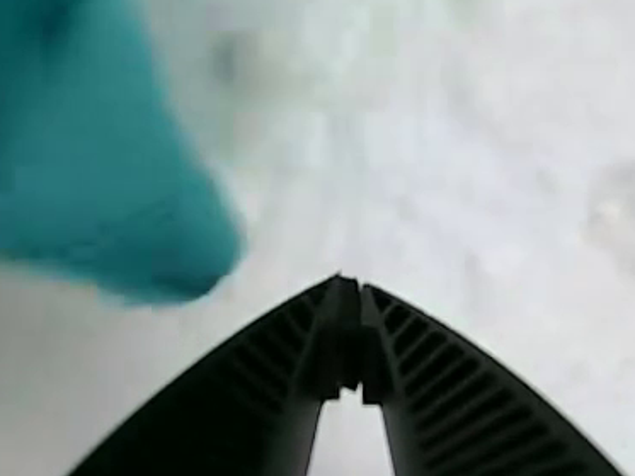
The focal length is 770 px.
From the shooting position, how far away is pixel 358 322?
0.428ft

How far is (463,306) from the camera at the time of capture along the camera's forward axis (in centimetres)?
16.4

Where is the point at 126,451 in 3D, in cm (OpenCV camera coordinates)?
(-2.2, 2.5, 9.5)

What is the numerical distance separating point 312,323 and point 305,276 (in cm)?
3.4

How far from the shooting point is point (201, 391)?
0.106 meters

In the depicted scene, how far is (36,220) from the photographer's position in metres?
0.111

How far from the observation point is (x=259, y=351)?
0.116 metres

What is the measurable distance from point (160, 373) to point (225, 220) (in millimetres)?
69

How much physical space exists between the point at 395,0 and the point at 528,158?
0.040 m

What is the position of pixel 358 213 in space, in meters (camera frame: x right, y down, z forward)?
(0.008, -0.005, 0.146)

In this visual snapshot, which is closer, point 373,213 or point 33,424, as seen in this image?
point 373,213

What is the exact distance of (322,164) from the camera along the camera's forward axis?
0.139 metres

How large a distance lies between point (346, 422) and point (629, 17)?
0.116 m

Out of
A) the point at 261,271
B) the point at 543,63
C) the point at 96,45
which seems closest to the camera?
the point at 96,45

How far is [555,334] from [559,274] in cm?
1.9

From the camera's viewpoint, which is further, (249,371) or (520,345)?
(520,345)

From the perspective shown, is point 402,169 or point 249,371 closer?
point 249,371

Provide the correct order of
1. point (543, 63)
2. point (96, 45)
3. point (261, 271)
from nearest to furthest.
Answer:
point (96, 45)
point (543, 63)
point (261, 271)

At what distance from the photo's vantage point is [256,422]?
0.100m

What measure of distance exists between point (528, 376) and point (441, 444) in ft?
0.303

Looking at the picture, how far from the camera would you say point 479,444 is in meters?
0.094

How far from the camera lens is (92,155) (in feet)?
0.349

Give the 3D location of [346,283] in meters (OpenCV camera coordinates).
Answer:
(0.005, 0.008, 0.141)
